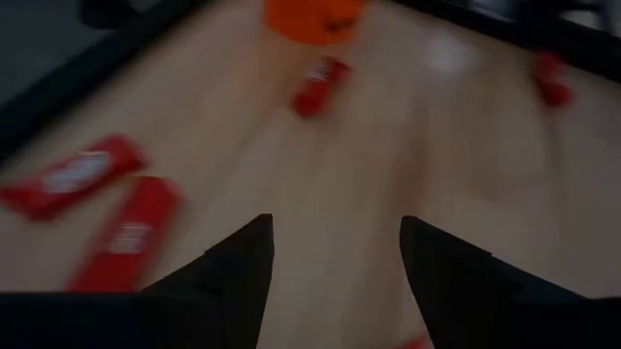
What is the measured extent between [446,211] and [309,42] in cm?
21.6

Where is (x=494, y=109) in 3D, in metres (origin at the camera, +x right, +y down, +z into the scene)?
(0.183, -0.069, 0.314)

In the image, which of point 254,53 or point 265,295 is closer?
point 265,295

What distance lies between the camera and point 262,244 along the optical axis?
0.286ft

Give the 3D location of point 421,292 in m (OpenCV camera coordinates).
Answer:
(0.032, 0.033, 0.091)

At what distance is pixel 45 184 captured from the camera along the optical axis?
189 mm

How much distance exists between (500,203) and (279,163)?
0.584 feet

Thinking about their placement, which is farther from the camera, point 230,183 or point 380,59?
point 380,59

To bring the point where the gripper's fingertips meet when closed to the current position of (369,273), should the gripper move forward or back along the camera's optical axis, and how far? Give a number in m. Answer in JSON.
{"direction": "forward", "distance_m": 0.092}

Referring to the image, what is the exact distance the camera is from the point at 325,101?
276 mm

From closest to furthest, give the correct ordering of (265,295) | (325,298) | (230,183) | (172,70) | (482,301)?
(482,301) → (265,295) → (325,298) → (230,183) → (172,70)

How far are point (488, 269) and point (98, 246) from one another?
192 millimetres

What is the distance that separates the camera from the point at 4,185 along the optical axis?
7.27 inches

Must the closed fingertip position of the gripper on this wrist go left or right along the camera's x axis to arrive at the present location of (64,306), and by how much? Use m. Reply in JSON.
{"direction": "left", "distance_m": 0.039}

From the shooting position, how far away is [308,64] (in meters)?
0.31

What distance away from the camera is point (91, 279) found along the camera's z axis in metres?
0.17

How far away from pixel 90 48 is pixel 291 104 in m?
0.16

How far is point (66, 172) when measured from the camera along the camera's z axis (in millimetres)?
195

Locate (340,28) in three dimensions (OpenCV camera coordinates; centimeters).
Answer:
(2.8, -15.5, 32.6)

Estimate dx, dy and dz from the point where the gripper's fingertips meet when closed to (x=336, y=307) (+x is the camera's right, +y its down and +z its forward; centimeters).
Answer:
(0.4, 5.9, 7.7)

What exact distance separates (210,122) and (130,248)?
0.11m

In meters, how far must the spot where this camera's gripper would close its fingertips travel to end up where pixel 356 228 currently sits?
0.11

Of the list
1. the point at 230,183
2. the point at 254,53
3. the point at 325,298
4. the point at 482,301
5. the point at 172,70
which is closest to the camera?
the point at 482,301

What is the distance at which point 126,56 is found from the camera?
0.879ft

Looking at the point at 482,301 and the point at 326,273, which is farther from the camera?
the point at 326,273

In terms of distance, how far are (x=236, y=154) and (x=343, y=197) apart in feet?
0.28

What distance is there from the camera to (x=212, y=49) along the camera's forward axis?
0.30 metres
